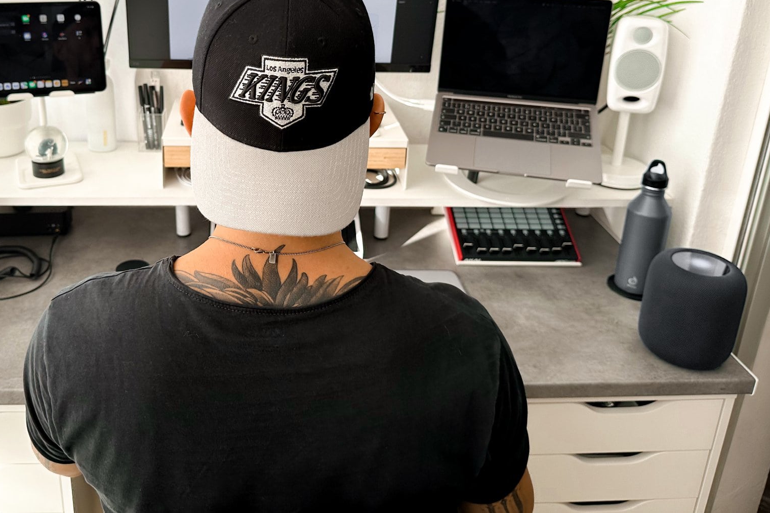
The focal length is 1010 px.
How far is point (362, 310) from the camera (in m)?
1.053
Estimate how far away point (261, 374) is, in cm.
103.0
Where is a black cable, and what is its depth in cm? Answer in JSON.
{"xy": [3, 255], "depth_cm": 175.7}
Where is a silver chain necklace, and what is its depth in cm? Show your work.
Pixel: (276, 250)
Endpoints: (208, 237), (344, 243)
Size in pixels = √((344 − 208)² + (243 − 237)²) = 136 px
Actual size ≈ 14.6 cm
Distance from the camera = focal length × actual size ÷ size in pixels = 1010 × 14.6 ÷ 136 = 108.4 cm
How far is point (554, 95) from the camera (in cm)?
177.0
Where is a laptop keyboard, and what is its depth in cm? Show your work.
Pixel: (516, 122)
Endpoints: (441, 114), (591, 128)
Size in pixels = √((591 − 441)² + (128 − 114)²) = 151 px
Actual size ≈ 26.1 cm
Distance from the camera = focal length × actual size ÷ size in pixels = 1010 × 26.1 ÷ 151 = 174.6 cm
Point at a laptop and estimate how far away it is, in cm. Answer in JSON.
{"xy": [521, 86], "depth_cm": 177.4}
